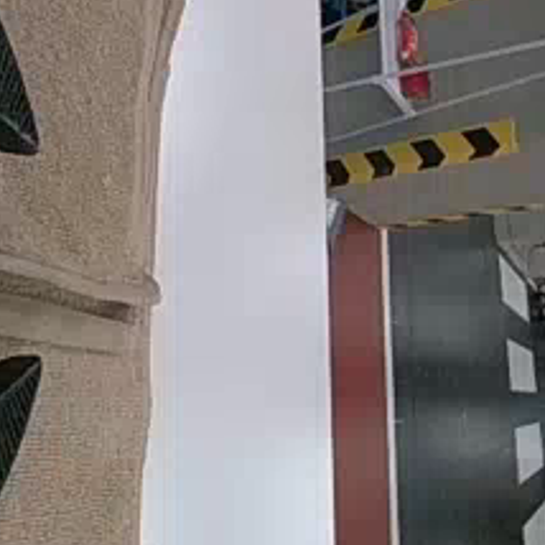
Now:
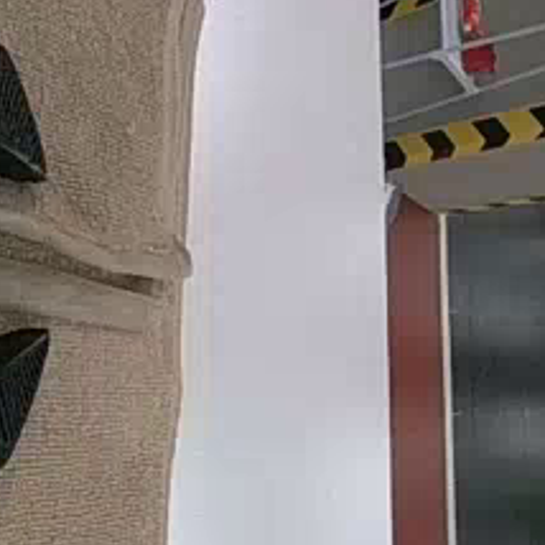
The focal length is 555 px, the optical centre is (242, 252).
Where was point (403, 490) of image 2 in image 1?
[348, 496]
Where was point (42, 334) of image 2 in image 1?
[32, 362]
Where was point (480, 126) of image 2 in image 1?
[417, 146]
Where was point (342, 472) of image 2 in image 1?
[290, 473]
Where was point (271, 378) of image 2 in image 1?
[227, 390]
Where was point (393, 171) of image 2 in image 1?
[336, 189]
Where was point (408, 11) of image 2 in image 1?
[351, 36]
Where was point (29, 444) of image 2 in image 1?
[25, 452]
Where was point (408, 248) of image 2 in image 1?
[352, 261]
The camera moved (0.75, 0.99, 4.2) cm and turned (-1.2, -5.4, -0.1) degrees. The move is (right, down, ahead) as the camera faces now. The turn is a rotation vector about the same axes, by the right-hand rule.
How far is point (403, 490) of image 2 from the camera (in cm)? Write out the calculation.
Same point in image 1: (348, 496)
Lens distortion: small
Corrected for the turn = (348, 496) rotated by (1.2, 5.4, 0.1) degrees = (402, 488)
Parallax in y = 488 - 490 = -2 px, too small to triangulate
Depth ~ 229.0 cm
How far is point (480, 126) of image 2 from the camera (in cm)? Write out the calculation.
Same point in image 1: (417, 146)
Lens distortion: small
Corrected for the turn = (417, 146) rotated by (1.2, 5.4, 0.1) degrees = (478, 130)
Parallax in y = 130 - 126 = 4 px, too small to triangulate
Depth ~ 197.4 cm
